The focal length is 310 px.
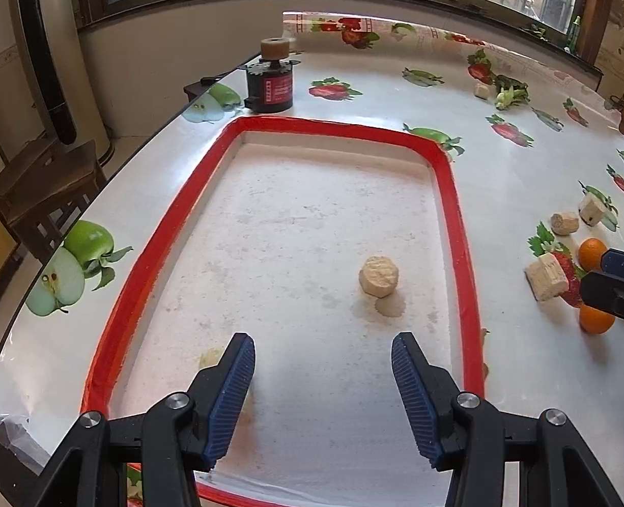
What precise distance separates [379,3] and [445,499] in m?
1.44

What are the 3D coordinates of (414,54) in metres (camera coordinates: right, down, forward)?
(0.201, -0.401, 0.515)

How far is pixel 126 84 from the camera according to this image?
1427 mm

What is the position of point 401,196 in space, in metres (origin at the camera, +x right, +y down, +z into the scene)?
(0.077, -0.049, 0.260)

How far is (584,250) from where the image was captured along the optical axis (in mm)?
212

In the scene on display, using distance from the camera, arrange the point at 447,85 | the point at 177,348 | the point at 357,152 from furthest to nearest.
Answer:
the point at 447,85
the point at 357,152
the point at 177,348

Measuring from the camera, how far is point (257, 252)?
0.22m

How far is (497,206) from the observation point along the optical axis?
26.2 centimetres

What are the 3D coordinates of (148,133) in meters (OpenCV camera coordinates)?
(-1.057, -0.776, 1.721)

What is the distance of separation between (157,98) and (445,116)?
5.657ft

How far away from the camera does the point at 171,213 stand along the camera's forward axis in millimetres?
207

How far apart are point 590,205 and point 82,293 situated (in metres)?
0.49

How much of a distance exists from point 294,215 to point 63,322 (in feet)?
0.65

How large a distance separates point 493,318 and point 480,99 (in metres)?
0.43

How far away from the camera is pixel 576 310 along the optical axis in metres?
0.19

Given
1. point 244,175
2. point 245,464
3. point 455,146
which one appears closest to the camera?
point 245,464

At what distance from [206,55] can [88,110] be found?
0.80 m

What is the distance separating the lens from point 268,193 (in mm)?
258

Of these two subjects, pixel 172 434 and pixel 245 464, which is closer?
pixel 172 434

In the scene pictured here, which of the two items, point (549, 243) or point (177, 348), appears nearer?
point (177, 348)

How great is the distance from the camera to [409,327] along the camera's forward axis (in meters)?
0.18

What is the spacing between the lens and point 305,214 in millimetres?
243

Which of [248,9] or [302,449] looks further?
[248,9]
